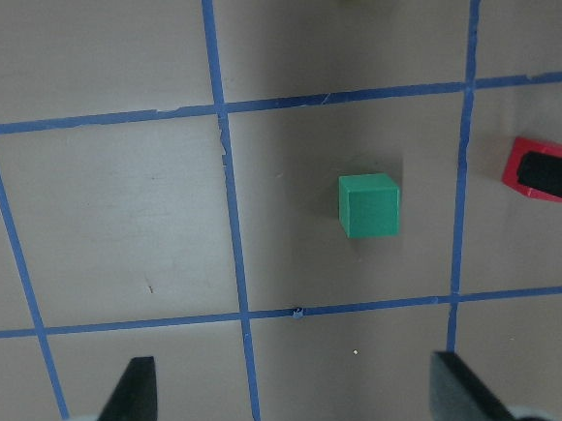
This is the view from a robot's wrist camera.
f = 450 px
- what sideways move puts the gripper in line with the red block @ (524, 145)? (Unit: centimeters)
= right 25.2
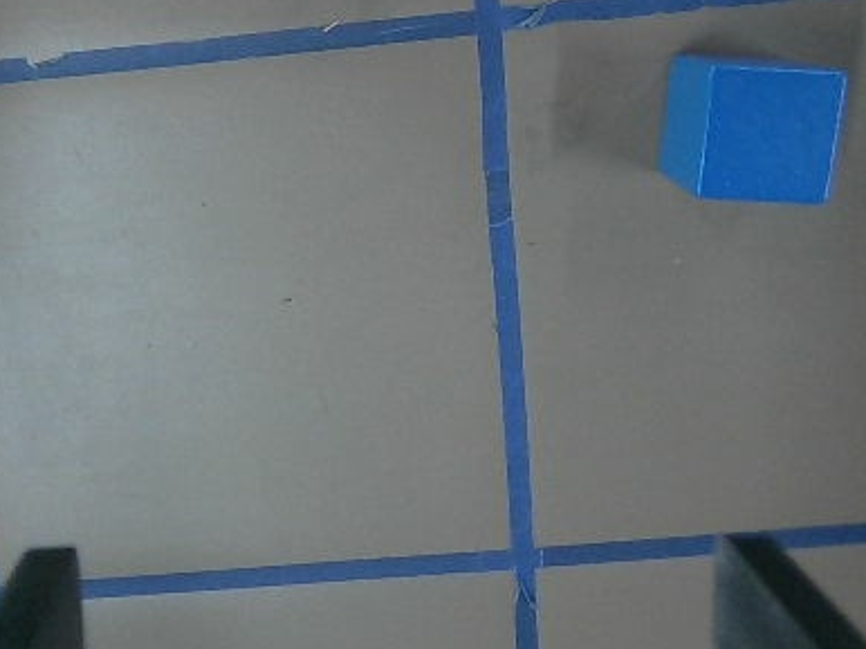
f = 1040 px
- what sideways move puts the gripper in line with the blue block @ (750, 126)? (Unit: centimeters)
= right 14.4
